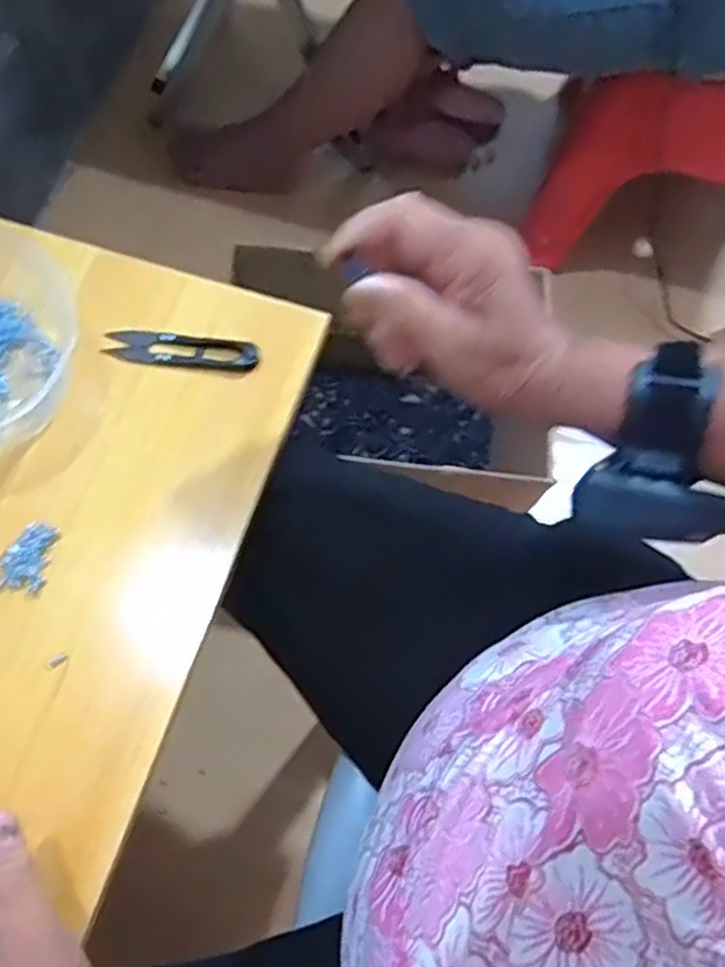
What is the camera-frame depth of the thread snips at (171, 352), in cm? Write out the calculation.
Opposite edges: (105, 340), (261, 356)
Real size parallel to the image plane ≈ 10.3 cm
Apparent size = √((261 - 105)² + (356 - 340)²) = 157 px
Focal length ≈ 720 px
Distance from the camera = focal length × real size / apparent size = 720 × 10.3 / 157 = 47.2 cm
